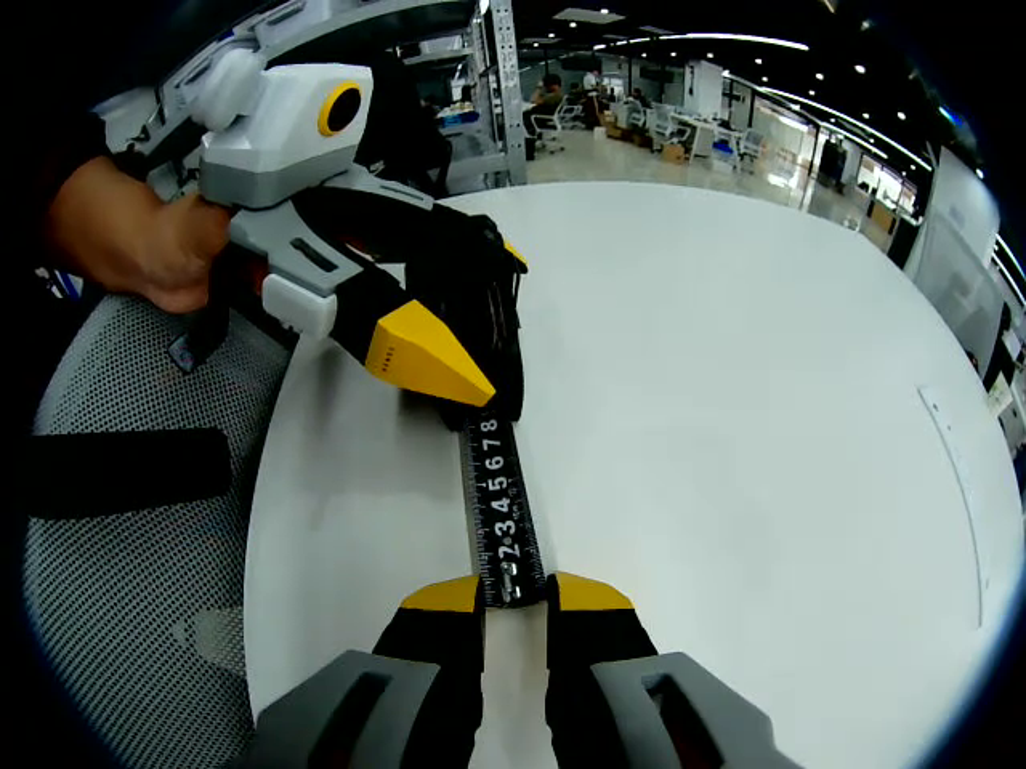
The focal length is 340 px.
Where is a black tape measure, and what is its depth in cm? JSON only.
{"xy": [510, 569], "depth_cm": 10.7}
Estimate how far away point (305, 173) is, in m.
0.109
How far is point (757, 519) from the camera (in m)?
0.125
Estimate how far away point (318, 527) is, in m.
0.142
